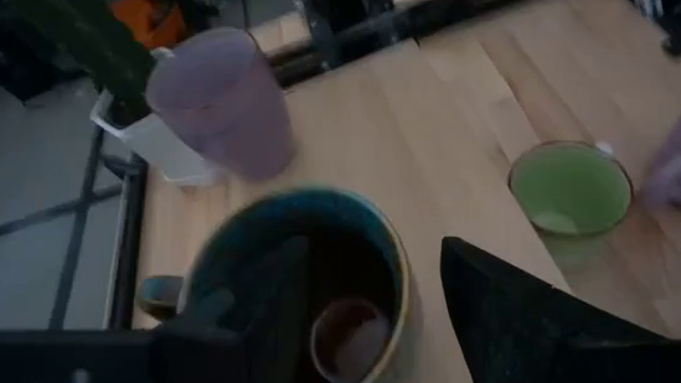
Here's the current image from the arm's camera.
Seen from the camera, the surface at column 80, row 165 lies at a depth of 233 cm.
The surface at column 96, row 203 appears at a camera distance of 211 cm.
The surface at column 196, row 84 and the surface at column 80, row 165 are 246 cm apart.
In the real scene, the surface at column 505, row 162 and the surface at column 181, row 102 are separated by 34 cm, point to point.
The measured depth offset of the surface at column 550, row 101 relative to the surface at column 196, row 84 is 17 cm.
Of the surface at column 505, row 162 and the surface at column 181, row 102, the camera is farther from the surface at column 505, row 162.
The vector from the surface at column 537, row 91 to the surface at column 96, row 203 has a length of 223 cm.
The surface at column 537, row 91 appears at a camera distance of 49 cm.
